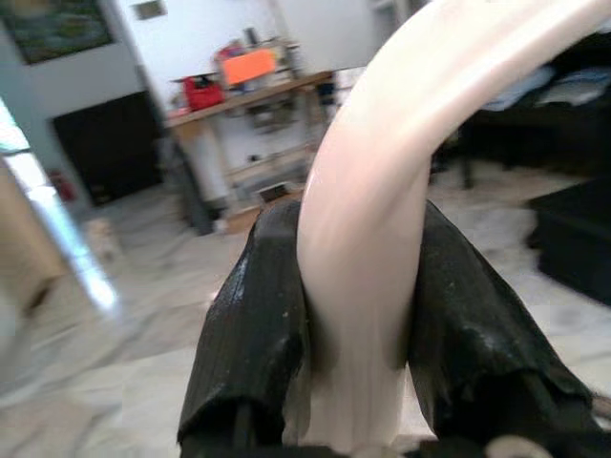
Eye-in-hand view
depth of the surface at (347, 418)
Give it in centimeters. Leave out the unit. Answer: 7.7
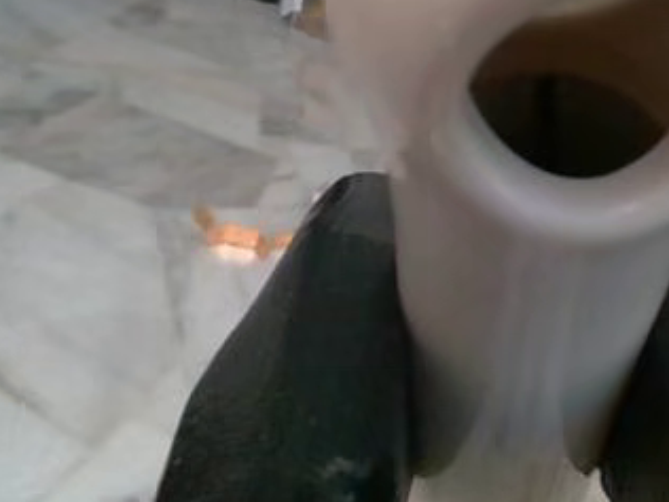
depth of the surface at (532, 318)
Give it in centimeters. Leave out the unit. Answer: 6.1
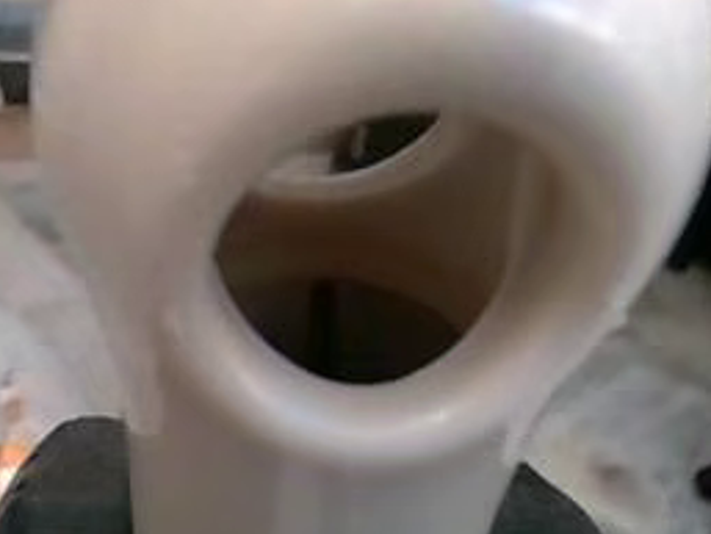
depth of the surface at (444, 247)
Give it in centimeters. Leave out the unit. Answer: 6.3
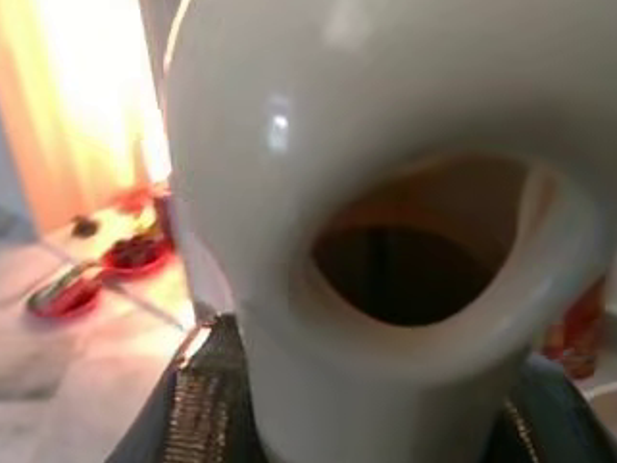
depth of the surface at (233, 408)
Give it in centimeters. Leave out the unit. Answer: 6.9
